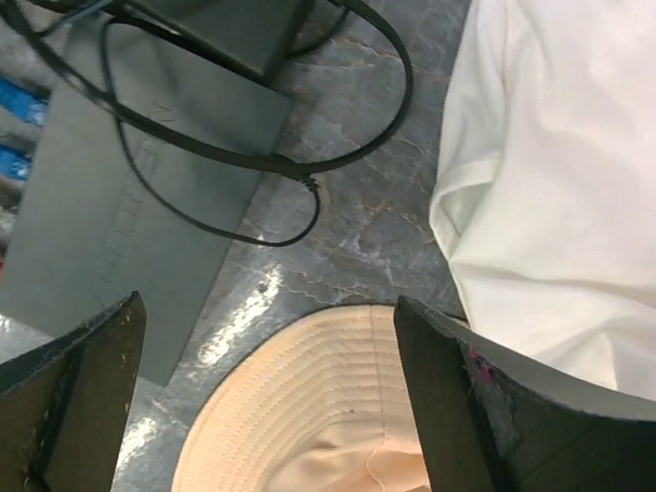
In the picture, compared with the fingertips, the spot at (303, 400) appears lower.
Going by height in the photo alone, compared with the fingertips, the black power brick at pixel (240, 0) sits higher.
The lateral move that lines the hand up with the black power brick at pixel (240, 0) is 1 centimeter to the left.
